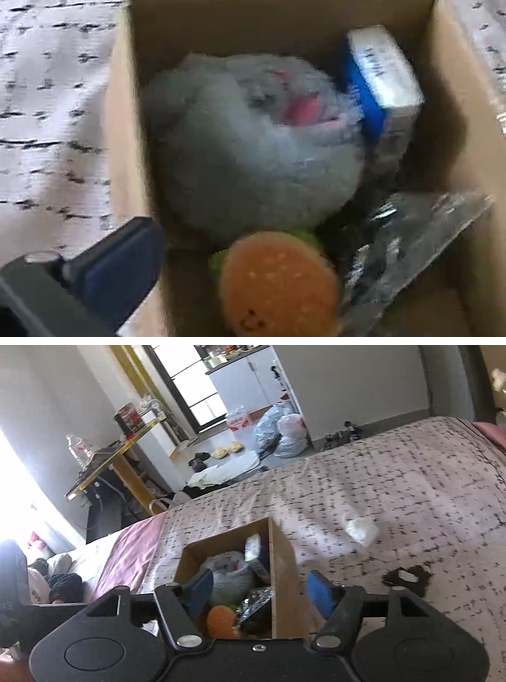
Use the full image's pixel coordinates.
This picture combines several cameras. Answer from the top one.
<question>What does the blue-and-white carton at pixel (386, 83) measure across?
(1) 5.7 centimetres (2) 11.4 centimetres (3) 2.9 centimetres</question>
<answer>(3) 2.9 centimetres</answer>
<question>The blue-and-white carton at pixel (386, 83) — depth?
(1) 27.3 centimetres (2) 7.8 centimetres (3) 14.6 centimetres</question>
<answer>(1) 27.3 centimetres</answer>
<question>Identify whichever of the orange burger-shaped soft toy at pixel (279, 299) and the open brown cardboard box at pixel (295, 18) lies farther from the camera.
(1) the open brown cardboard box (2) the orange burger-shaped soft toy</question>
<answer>(1) the open brown cardboard box</answer>
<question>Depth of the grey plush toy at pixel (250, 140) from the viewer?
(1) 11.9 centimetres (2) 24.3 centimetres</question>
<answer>(2) 24.3 centimetres</answer>
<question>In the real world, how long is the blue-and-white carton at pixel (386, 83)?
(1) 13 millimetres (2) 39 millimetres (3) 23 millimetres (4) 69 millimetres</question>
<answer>(4) 69 millimetres</answer>
